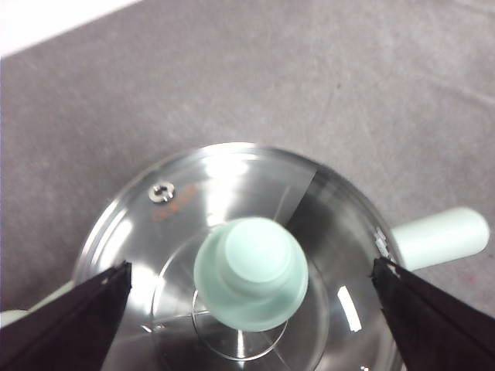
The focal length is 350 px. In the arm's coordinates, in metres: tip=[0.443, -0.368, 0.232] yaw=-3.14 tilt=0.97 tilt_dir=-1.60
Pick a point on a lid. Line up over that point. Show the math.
Lid: at (233, 200)
Where the gripper would land: (255, 279)
Gap right in the image ≈ -0.010 m
Gap up in the image ≈ 0.063 m
Image right, in the arm's axes = (cos(yaw), sin(yaw)) = (cos(-3.14), sin(-3.14)) = (-1.000, -0.002)
Image up, in the arm's axes = (-sin(yaw), cos(yaw)) = (0.002, -1.000)
Move = gap right × image right + gap up × image up = -0.010 × (-1.000, -0.002) + 0.063 × (0.002, -1.000) = (0.010, -0.063) m
Target = tip + move = (0.443, -0.368) + (0.010, -0.063) = (0.453, -0.431) m
Distance to move = √(0.010² + (-0.063)²) = 0.064 m
Lined up already (within 0.02 m)? 0.064 ≥ 0.02, so no
